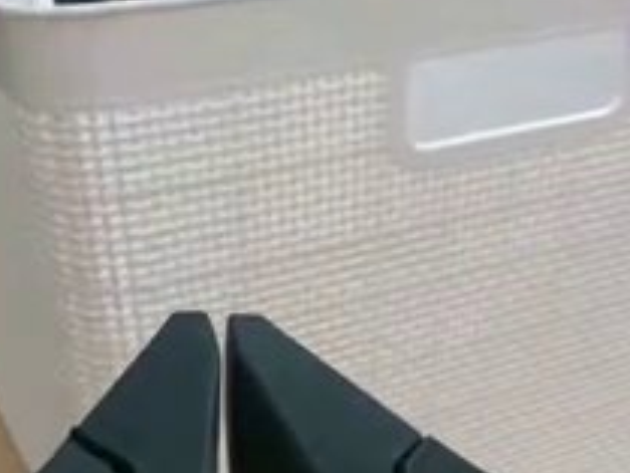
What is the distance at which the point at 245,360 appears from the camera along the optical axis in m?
0.093

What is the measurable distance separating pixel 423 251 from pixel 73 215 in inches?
4.22

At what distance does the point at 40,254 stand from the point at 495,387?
0.157 meters

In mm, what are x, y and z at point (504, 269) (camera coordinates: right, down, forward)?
(57, 10, 321)

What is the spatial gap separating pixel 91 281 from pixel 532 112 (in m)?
0.139

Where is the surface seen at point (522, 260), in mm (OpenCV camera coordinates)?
(63, 7, 323)

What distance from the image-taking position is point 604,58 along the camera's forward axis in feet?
1.008

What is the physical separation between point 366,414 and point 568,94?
0.242m

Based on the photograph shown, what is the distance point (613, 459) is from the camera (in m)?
0.386

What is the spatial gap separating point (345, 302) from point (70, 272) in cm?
8.2

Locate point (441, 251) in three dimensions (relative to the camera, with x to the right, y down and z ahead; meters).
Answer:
(0.036, 0.004, 0.305)

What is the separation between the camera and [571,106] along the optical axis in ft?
1.013

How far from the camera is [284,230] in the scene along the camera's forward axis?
0.274 m

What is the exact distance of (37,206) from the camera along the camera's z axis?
259 millimetres

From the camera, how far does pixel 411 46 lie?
27.1 cm

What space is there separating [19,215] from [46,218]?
0.031 meters

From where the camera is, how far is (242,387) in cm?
9.1

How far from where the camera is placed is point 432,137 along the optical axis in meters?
0.289
